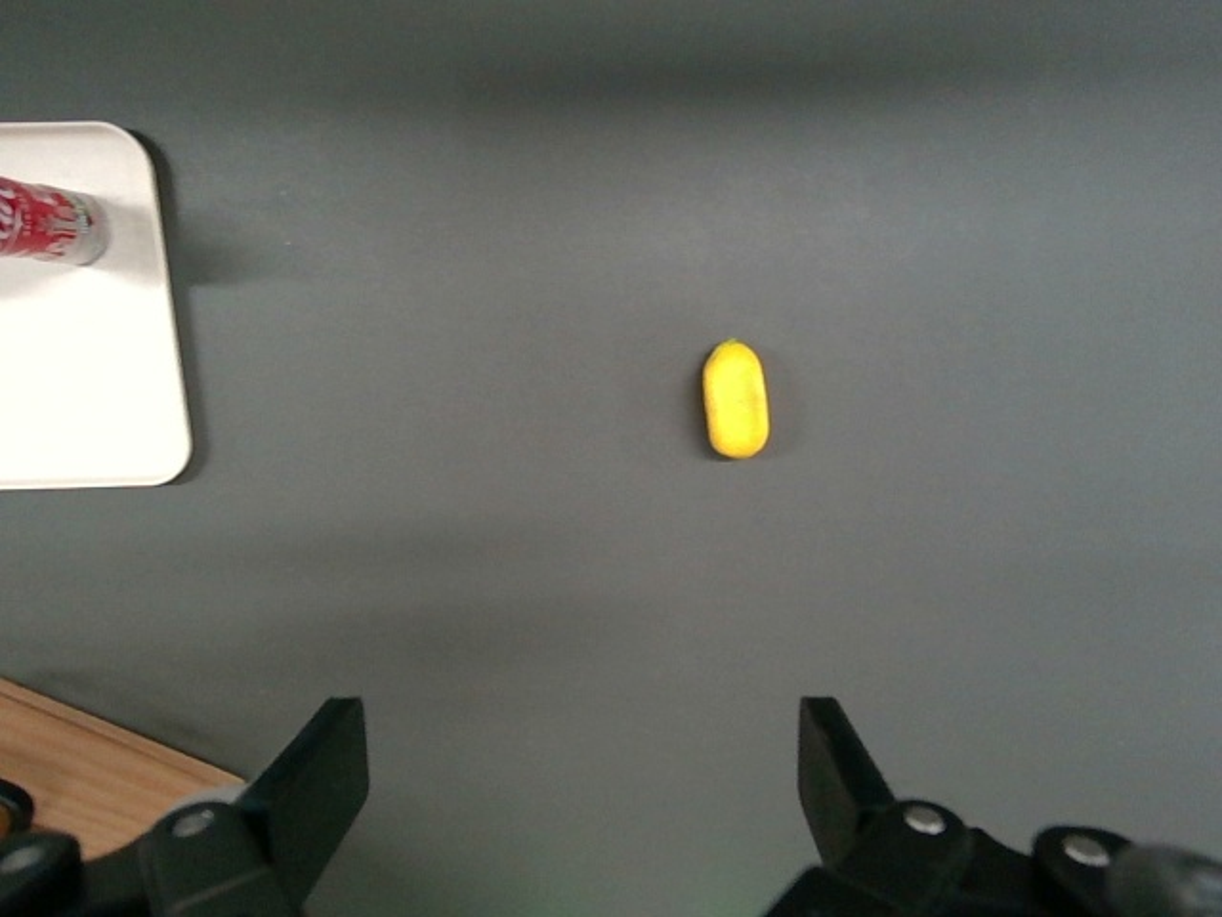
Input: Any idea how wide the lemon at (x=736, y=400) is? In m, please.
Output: 0.046
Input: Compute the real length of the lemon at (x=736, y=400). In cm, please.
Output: 8.7
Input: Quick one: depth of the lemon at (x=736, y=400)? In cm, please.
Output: 52.3
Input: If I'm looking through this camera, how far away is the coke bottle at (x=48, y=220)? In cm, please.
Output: 47.9
